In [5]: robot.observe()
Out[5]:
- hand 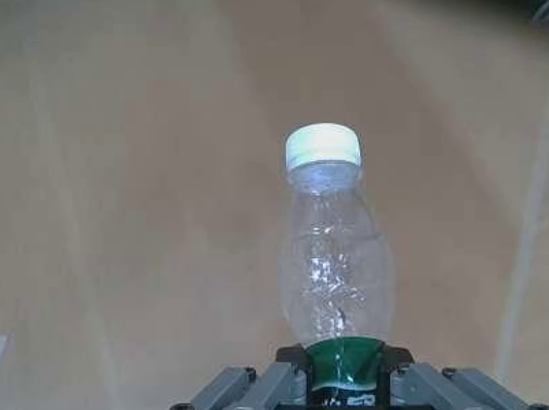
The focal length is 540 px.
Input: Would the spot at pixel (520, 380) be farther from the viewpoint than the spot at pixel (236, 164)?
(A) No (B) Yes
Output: (A) No
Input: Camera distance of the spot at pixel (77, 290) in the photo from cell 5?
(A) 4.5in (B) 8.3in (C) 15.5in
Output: (C) 15.5in
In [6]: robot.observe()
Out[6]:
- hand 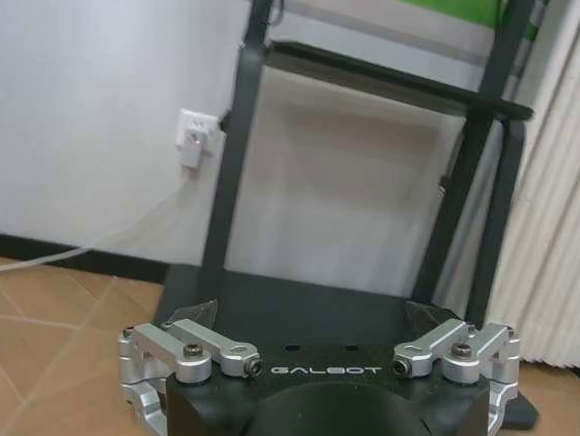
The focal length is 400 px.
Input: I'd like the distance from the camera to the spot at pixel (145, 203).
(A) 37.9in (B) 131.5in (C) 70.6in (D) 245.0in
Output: (A) 37.9in
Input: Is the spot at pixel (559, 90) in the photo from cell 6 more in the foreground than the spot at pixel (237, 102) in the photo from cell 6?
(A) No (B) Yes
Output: (A) No
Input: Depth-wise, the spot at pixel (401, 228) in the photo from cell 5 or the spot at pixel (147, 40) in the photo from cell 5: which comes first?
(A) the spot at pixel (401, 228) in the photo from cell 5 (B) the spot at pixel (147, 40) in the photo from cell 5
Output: (A) the spot at pixel (401, 228) in the photo from cell 5
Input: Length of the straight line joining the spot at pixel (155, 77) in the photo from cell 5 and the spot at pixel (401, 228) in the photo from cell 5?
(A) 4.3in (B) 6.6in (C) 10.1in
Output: (C) 10.1in
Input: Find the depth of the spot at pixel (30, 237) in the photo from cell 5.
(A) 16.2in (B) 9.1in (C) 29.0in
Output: (A) 16.2in
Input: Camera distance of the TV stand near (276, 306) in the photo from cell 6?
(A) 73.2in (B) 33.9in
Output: (B) 33.9in
